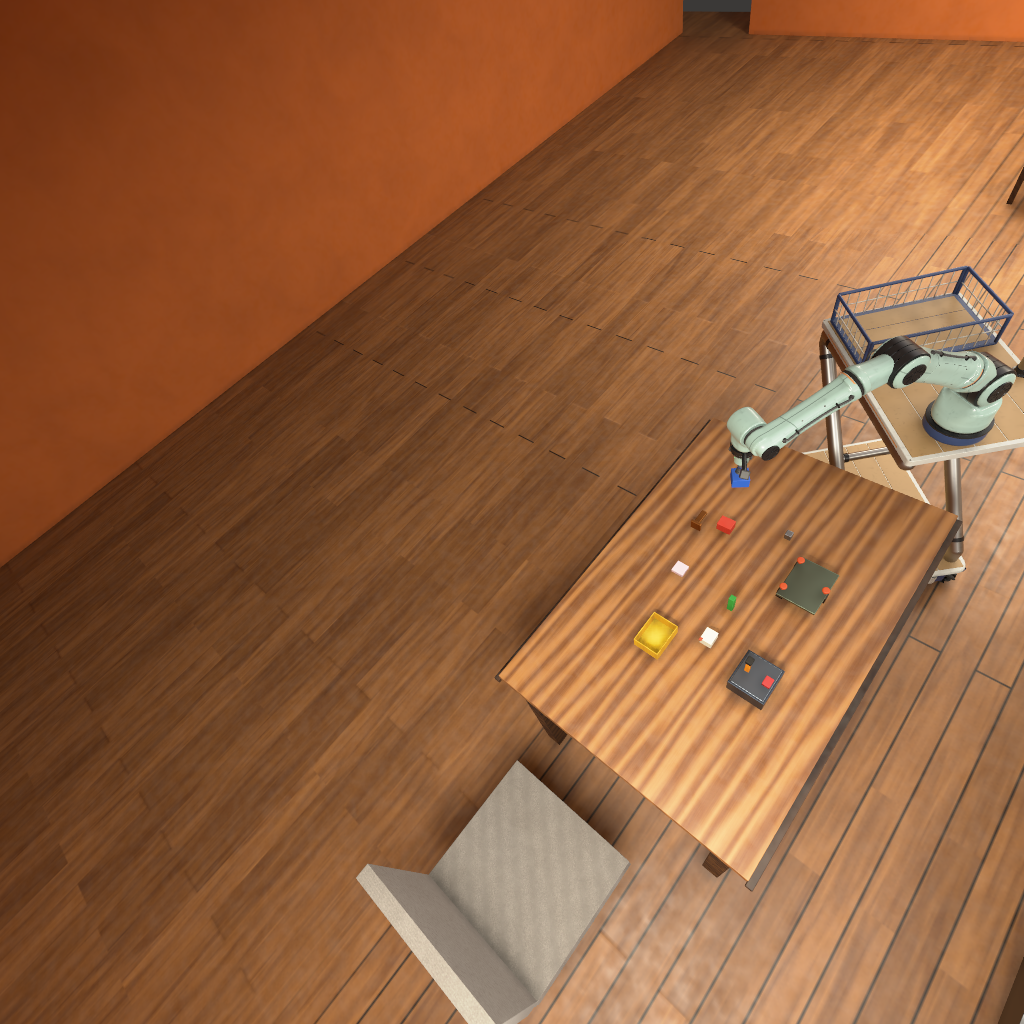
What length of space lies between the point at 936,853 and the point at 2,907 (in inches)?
148.21

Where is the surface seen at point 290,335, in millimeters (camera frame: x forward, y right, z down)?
(4566, -1750, -1394)

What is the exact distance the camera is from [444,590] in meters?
2.97

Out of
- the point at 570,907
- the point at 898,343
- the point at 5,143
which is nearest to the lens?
the point at 898,343

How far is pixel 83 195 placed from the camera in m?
3.26

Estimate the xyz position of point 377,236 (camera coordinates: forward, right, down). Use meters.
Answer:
(4.737, -1.102, -2.258)

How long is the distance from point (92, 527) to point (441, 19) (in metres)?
4.43

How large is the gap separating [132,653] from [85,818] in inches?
32.06

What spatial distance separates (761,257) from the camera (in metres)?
3.92

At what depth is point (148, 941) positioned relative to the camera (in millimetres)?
2333

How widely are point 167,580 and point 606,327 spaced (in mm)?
3159

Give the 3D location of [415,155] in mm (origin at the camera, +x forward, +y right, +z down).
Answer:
(4661, -778, -2875)

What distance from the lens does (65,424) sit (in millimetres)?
3704

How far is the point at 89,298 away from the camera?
3498 millimetres

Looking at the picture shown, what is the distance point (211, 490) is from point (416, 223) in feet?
9.36

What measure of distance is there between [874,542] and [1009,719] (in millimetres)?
987

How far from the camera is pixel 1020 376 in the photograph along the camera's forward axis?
5.944 ft

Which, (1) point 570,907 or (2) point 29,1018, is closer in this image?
(1) point 570,907

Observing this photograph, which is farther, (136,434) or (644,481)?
(136,434)

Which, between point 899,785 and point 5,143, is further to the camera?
point 5,143

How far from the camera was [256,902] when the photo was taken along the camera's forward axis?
232.8 centimetres

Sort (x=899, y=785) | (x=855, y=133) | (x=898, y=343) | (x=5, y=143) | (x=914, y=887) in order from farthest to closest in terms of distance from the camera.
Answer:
(x=855, y=133) > (x=5, y=143) > (x=899, y=785) > (x=914, y=887) > (x=898, y=343)

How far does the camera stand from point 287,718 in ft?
9.03
